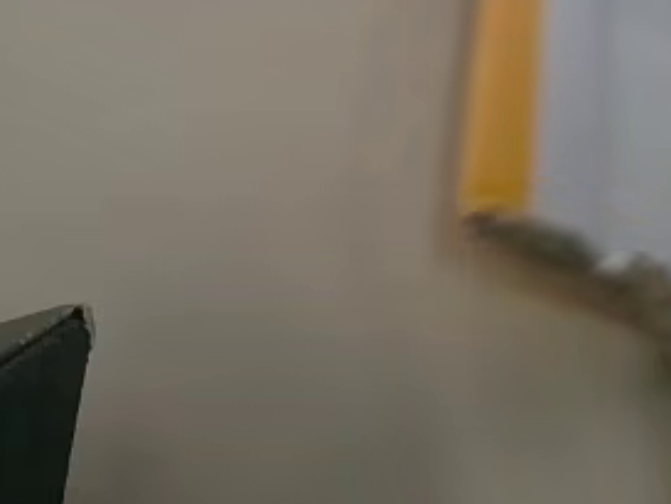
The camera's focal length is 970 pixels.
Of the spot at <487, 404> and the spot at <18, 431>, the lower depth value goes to the spot at <18, 431>.
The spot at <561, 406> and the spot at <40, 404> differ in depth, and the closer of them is the spot at <40, 404>.
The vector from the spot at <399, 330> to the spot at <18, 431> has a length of 0.051m.
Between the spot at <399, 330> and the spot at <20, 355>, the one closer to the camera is the spot at <20, 355>.
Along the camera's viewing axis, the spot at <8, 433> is 0.078m out.
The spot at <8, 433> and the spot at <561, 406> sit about 0.067m from each other.
